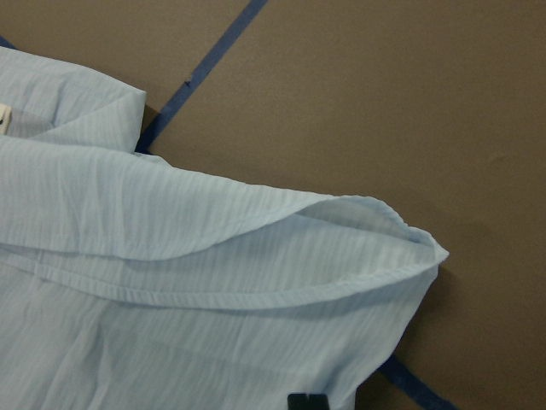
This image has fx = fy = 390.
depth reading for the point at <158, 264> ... 20 cm
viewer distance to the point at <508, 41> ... 20 cm
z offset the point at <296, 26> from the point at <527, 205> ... 5 cm
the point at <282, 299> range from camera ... 18 cm
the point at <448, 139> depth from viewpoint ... 19 cm
